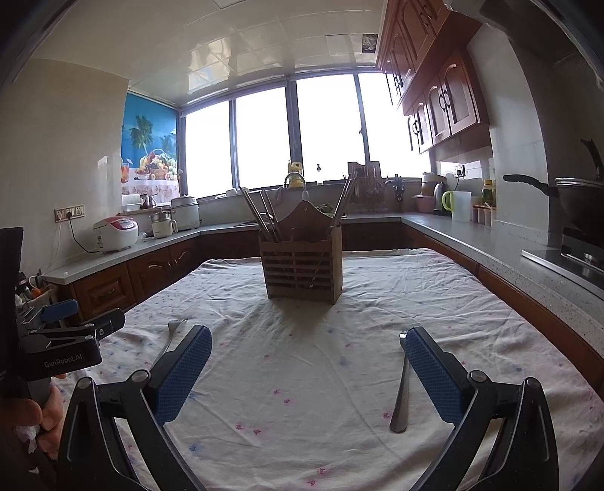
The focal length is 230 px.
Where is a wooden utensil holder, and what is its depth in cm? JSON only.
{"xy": [302, 270], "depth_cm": 42.3}
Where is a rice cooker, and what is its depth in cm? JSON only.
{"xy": [114, 232], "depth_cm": 101.5}
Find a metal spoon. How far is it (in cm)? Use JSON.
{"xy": [401, 406], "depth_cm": 17.3}
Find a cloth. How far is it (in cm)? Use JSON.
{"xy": [290, 405], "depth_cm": 19.5}
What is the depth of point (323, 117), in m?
1.940
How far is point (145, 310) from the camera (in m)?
0.412
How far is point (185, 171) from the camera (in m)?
2.265
